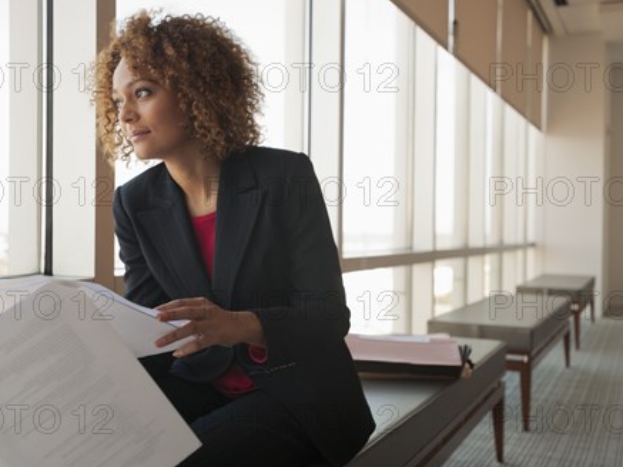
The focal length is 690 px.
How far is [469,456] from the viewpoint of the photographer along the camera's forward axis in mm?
2812

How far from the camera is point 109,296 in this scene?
957 mm

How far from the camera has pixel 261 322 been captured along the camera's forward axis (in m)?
1.13

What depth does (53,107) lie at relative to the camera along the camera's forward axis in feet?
6.25

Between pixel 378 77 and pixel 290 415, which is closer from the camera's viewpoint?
pixel 290 415

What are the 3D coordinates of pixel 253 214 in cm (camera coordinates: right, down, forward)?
(-11, -3, 125)

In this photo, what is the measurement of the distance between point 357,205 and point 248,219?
88.8 inches

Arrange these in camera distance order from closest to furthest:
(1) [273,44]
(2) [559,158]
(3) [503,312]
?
(1) [273,44] → (3) [503,312] → (2) [559,158]

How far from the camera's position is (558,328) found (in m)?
3.66

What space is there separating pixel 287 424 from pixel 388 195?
287 centimetres

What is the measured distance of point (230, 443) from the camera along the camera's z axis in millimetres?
1185

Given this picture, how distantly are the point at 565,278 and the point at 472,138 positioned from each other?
1.54 m

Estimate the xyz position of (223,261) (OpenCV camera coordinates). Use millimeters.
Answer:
(-158, 50, 1245)

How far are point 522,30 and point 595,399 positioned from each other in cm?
415

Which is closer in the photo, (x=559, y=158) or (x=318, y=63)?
(x=318, y=63)

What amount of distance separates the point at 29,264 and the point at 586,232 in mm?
6863

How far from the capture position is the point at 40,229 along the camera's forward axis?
192 centimetres

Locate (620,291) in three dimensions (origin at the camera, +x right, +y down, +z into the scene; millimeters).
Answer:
(3970, 741, 8671)

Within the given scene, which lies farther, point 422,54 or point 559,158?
point 559,158

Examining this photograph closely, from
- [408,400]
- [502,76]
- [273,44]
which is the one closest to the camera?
[408,400]

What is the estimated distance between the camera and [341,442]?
1269 mm

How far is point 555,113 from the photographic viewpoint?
7.76 metres

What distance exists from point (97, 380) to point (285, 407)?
0.39 m
